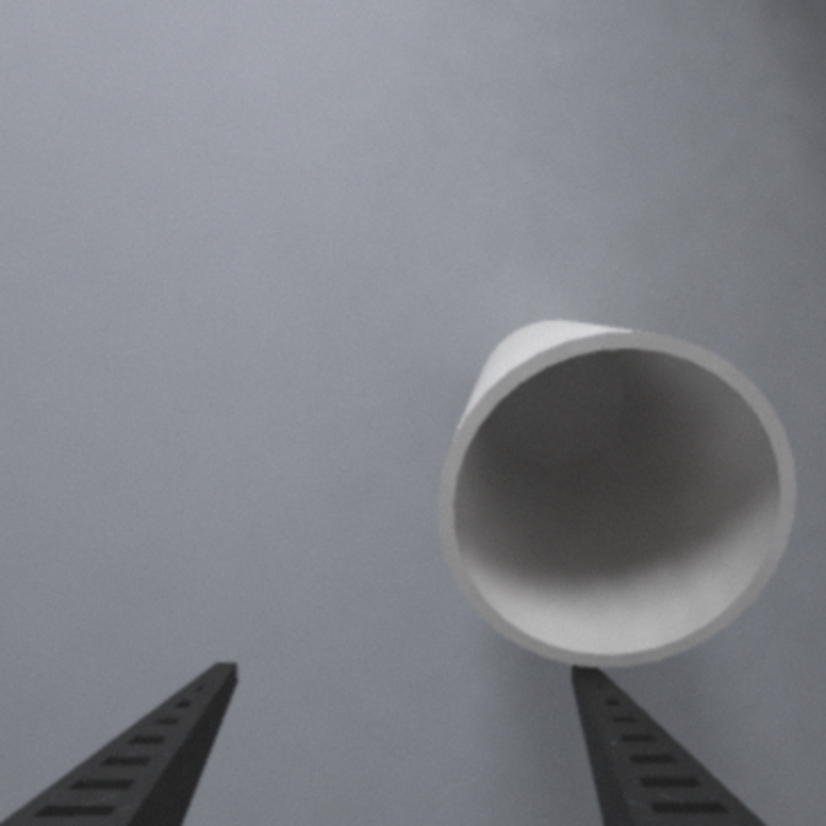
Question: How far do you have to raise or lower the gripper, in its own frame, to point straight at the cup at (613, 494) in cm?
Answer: 2.4 cm up

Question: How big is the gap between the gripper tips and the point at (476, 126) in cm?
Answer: approximately 15.0 cm

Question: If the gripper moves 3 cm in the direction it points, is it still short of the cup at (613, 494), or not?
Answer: yes

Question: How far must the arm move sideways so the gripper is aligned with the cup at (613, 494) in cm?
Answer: 5.6 cm right

